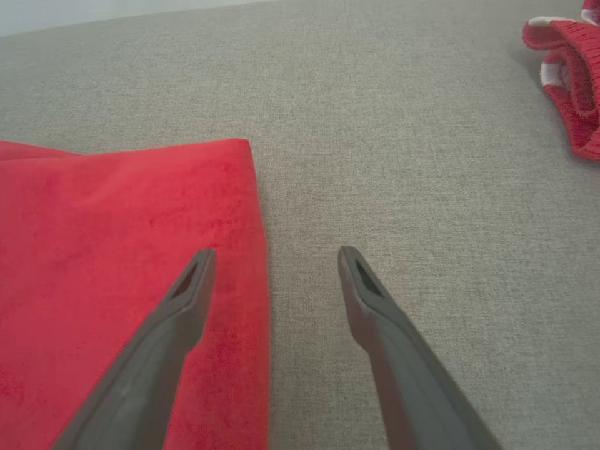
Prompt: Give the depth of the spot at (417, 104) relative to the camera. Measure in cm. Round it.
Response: 22 cm

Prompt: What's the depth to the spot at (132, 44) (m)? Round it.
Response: 0.30 m

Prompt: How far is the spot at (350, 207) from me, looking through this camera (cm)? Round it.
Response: 18 cm

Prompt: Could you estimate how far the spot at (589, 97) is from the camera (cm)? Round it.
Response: 19 cm

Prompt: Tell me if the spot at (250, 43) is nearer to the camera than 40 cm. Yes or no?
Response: yes

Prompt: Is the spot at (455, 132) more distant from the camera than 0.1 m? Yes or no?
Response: yes

